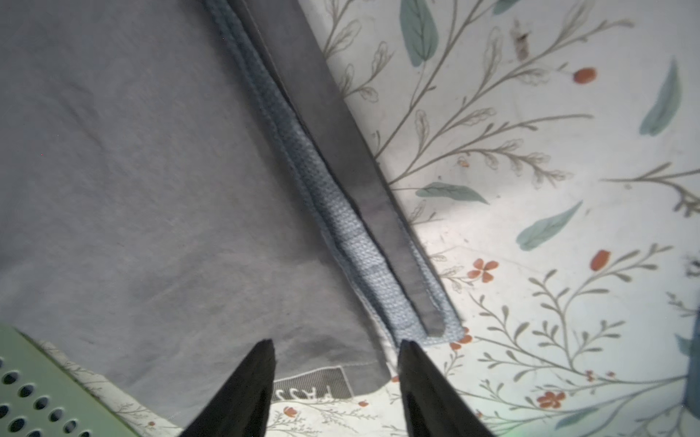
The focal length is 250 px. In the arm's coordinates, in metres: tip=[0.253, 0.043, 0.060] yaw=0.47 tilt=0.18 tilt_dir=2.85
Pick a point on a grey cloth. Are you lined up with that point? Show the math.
Grey cloth: at (166, 260)
Where the gripper would land: (354, 275)
Error right in the picture ~ -0.097 m
Error up in the picture ~ 0.015 m
Picture right, in the arm's axes = (cos(yaw), sin(yaw)) = (cos(0.47), sin(0.47)) = (0.892, 0.453)
Picture up, in the arm's axes = (-sin(yaw), cos(yaw)) = (-0.453, 0.892)
Move = error right * picture right + error up * picture up = -0.097 * (0.892, 0.453) + 0.015 * (-0.453, 0.892) = (-0.093, -0.031) m
Goal = tip + move = (0.253, 0.043) + (-0.093, -0.031) = (0.160, 0.012) m
Distance to move = sqrt((-0.093)**2 + (-0.031)**2) = 0.098 m
Lined up (within 0.02 m)? 0.098 >= 0.02, so no
